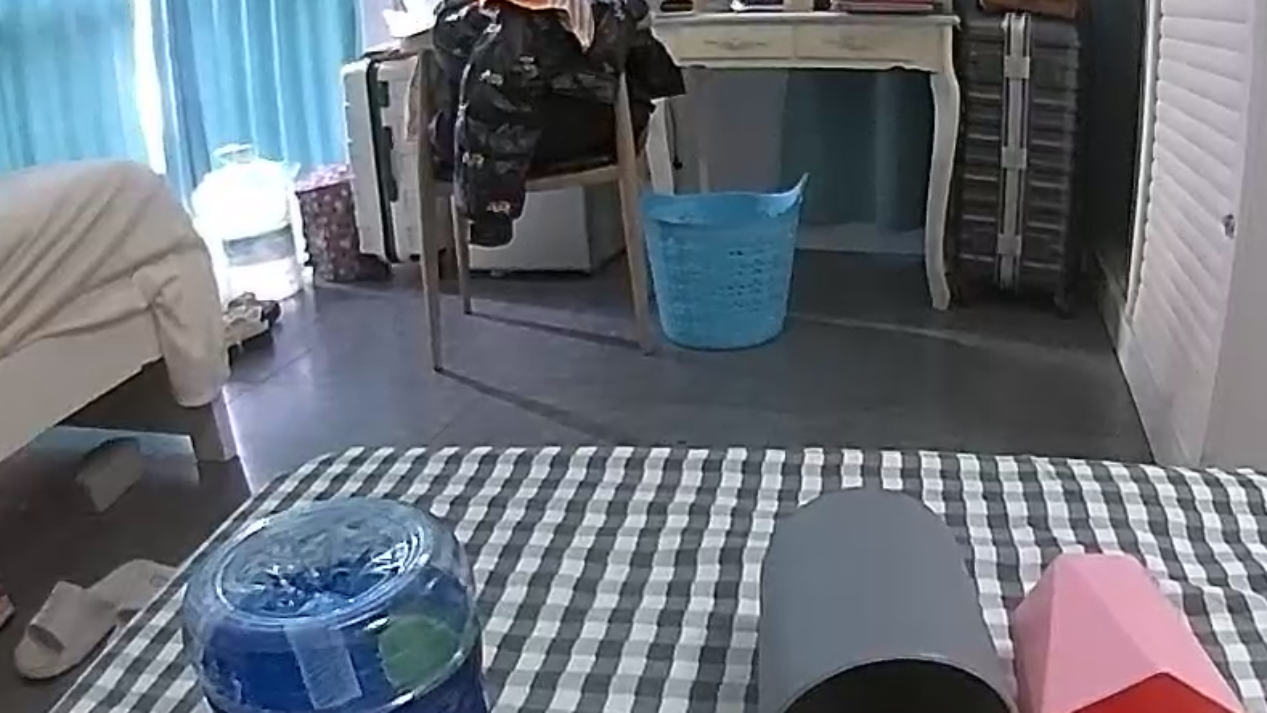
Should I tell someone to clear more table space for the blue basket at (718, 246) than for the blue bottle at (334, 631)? yes
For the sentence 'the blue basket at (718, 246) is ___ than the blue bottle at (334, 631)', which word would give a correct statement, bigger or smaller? bigger
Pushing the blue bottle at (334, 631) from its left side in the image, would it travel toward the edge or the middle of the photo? the middle
